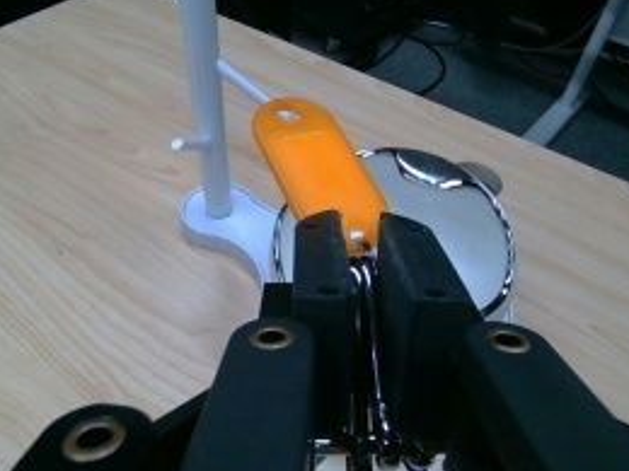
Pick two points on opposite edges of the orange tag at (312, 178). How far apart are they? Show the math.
Real size ~ 2.9 cm
Edge pixels: (283, 197), (355, 152)
Size in the image = sqrt((355 - 283)**2 + (197 - 152)**2) = 85 px
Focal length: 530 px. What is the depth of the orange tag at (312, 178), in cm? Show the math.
Depth = focal length * real size / size in the image = 530 * 2.9 / 85 = 18.1 cm
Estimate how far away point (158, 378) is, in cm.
32.5
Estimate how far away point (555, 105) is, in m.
1.59
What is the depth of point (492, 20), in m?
1.57
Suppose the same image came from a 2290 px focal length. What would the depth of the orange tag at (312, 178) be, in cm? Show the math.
Depth = focal length * real size / size in the image = 2290 * 2.9 / 85 = 78.1 cm
